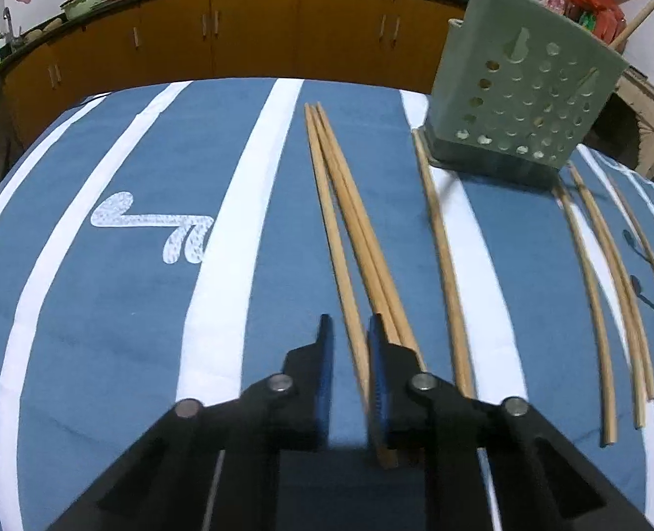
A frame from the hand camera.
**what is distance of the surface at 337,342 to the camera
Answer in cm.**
Looks like 13.0 centimetres.

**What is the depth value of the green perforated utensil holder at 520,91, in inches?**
The camera is 5.8 inches from the green perforated utensil holder at 520,91.

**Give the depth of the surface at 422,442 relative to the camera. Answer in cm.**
Depth: 6.2 centimetres.

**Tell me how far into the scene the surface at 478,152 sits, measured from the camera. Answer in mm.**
Approximately 196 millimetres.

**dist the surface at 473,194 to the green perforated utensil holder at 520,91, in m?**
Approximately 0.084 metres.

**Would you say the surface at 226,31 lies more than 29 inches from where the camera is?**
yes

